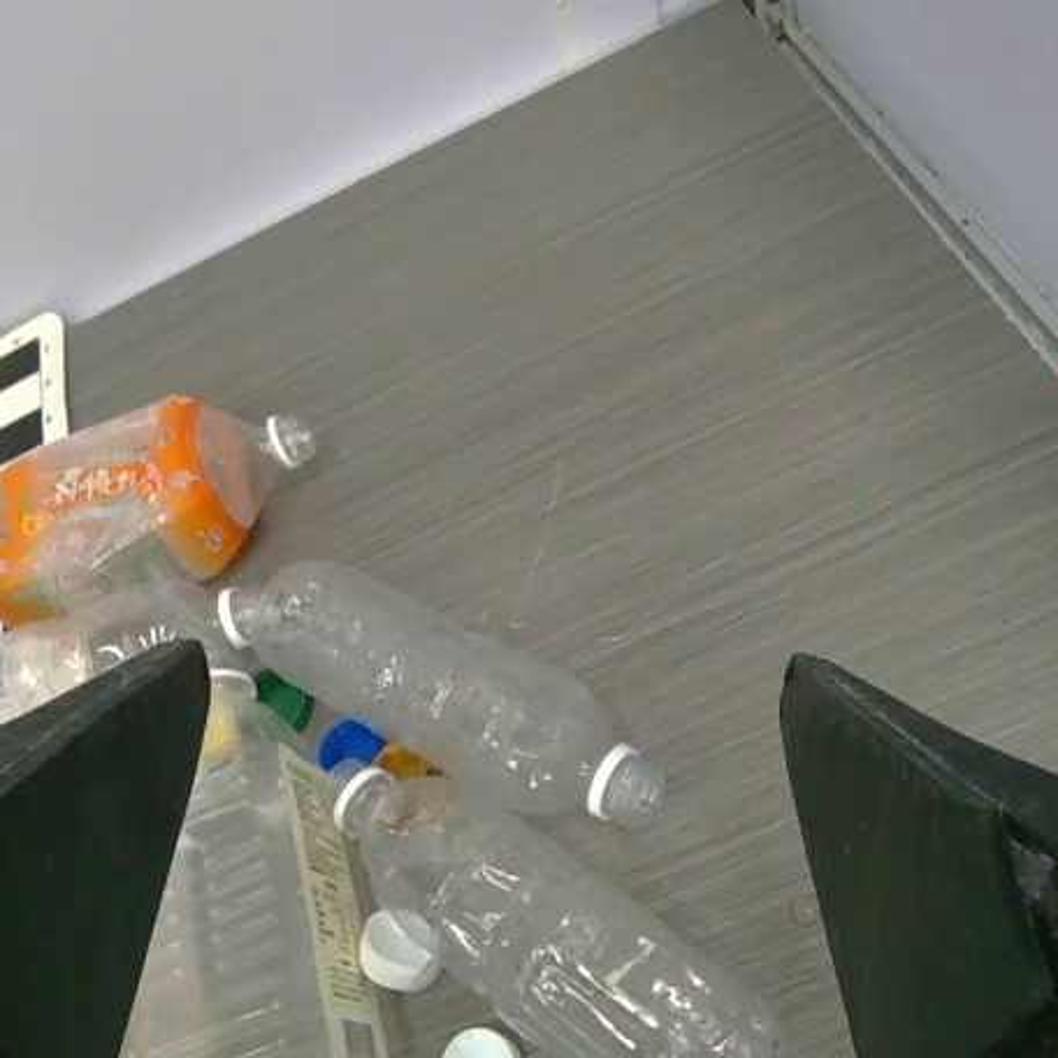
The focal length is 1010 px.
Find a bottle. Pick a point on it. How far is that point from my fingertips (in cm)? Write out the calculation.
Where the fingertips would meet: pixel (485, 673), depth ≈ 14.9 cm
Bottle: pixel (490, 713), depth ≈ 42.3 cm
Forward = object depth − fingertip depth = 42.3 − 14.9 = 27.4 cm
Right of the fingertips ≈ -0.4 cm
Down from the fingertips ≈ 4.8 cm
Straight-line distance = √(forward² + right² + down²) = √(27.4² + (-0.4)² + 4.8²) = 27.8 cm
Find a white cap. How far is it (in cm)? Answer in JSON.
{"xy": [483, 1056], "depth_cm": 39.6}
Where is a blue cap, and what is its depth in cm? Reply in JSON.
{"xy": [353, 743], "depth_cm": 49.0}
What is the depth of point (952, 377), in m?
0.487
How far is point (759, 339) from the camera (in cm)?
53.2
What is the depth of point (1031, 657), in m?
0.413
